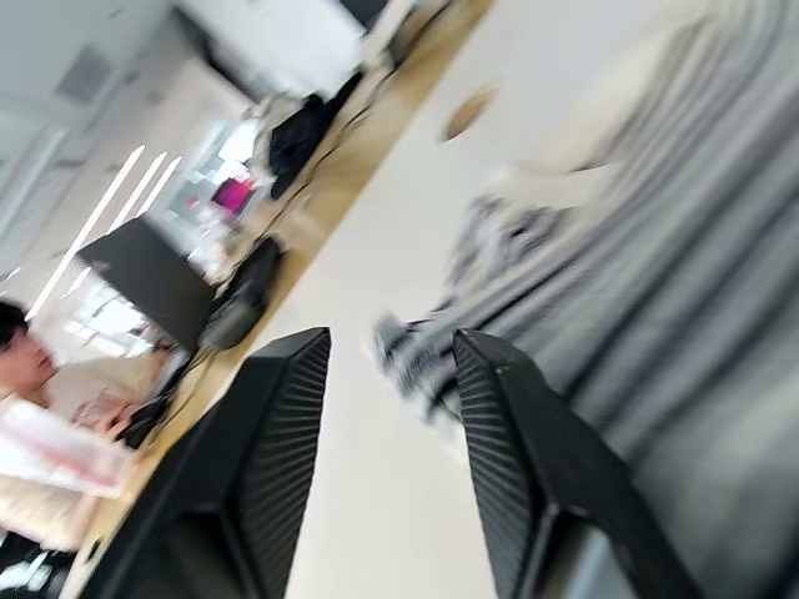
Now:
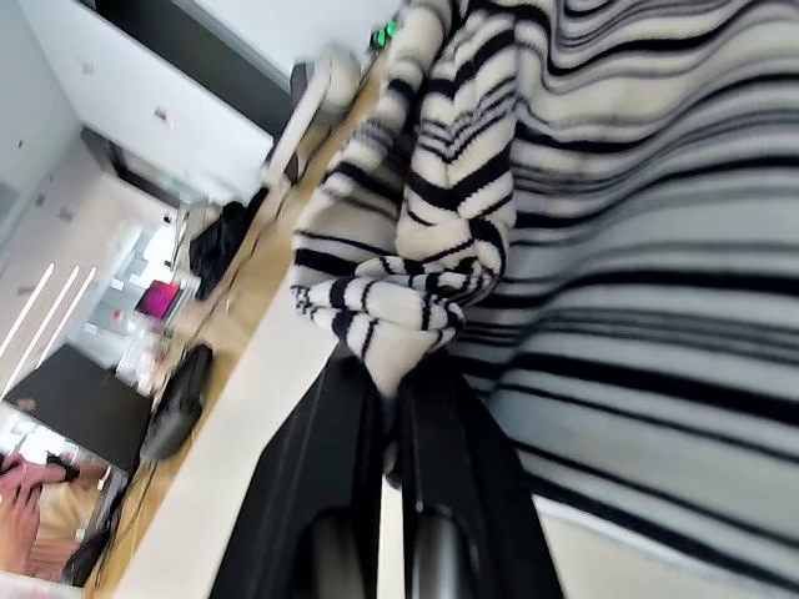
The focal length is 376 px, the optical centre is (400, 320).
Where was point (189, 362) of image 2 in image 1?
[258, 252]
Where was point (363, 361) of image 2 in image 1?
moved
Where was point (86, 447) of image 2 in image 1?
[153, 317]
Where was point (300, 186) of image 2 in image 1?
[402, 68]
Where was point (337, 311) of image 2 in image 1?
moved
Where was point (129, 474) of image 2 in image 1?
[190, 355]
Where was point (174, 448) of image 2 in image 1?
[235, 338]
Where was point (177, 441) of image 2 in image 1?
[240, 331]
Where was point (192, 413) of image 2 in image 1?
[257, 307]
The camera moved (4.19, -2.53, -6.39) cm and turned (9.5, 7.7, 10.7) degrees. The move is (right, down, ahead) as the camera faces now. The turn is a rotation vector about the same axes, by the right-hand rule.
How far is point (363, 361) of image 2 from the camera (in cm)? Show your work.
Same point in image 1: it moved, so can't triangulate
Depth ≈ 6.9 cm
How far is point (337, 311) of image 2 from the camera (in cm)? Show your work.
Same point in image 1: it moved, so can't triangulate
Depth ≈ 7.5 cm
